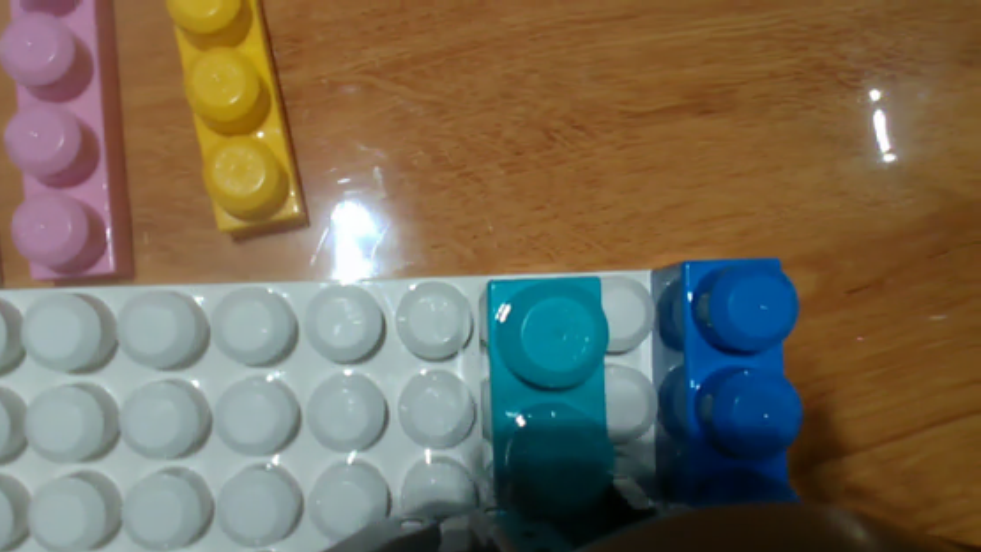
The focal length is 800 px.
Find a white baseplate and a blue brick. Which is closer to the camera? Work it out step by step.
White baseplate: at (393, 365), depth: about 28.6 cm
Blue brick: at (730, 414), depth: about 24.0 cm
Comparison: 24.0 < 28.6
Answer: blue brick
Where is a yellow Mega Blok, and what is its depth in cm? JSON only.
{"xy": [251, 184], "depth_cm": 27.6}
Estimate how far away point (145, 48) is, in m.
0.315
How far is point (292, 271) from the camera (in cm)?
31.3
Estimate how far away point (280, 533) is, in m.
0.279
